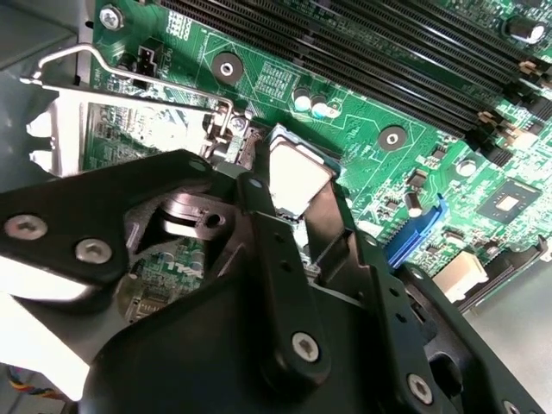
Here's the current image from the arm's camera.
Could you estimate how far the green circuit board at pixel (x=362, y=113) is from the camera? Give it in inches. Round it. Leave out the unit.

6

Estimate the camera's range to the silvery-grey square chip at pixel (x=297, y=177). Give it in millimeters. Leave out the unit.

153

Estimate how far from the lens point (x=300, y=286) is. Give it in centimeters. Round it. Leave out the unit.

8

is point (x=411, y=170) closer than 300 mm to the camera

Yes

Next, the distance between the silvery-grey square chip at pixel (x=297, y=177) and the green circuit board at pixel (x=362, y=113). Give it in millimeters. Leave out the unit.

38

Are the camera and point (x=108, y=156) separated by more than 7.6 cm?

Yes

